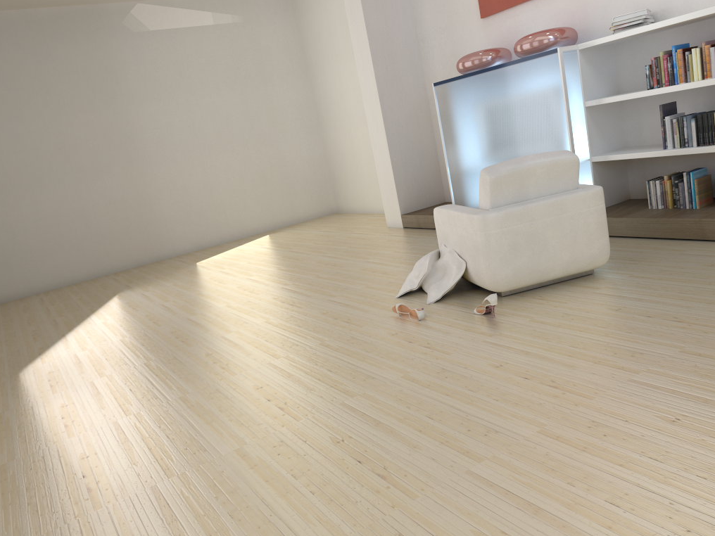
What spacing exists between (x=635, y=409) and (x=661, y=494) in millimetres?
549

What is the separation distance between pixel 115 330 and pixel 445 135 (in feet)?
12.3

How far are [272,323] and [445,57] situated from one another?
164 inches

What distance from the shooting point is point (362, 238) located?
293 inches

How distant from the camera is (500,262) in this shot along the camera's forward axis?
12.9 feet

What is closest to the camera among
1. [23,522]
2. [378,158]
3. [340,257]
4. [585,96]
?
[23,522]

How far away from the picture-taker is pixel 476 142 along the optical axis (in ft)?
20.1

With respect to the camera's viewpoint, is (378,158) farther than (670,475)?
Yes

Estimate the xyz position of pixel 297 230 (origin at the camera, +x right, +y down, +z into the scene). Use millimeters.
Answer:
(-903, -565, 9362)

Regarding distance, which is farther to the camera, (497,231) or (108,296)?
(108,296)

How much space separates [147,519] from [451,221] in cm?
279

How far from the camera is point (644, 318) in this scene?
3.23 m

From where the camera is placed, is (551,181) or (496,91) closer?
(551,181)

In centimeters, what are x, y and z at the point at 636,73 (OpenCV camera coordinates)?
(235, -164, 525)

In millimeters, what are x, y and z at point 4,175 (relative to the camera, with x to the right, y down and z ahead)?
(-4542, -1191, 8024)

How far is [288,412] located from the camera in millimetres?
2973

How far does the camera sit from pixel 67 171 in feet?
27.5

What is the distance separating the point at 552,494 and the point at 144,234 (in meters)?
8.00

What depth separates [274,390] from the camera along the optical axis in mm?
3288

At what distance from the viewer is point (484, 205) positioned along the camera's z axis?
4.05m

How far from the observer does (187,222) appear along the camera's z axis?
30.4ft

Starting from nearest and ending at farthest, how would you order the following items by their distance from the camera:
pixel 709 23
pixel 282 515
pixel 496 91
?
pixel 282 515
pixel 709 23
pixel 496 91

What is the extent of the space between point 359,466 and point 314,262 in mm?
4304
